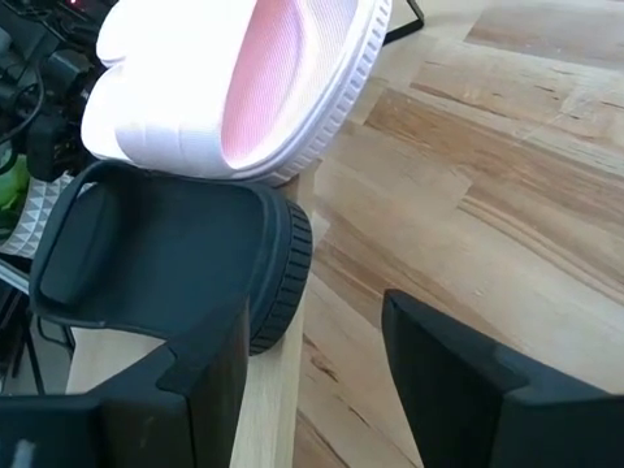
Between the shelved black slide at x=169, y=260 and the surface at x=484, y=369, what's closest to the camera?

surface at x=484, y=369

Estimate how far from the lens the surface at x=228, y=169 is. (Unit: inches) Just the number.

7.4

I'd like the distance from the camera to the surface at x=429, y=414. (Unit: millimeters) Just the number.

82

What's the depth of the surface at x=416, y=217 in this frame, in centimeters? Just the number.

32.8

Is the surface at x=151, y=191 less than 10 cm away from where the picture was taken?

No.

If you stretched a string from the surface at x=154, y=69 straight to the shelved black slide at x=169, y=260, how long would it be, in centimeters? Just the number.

9.3

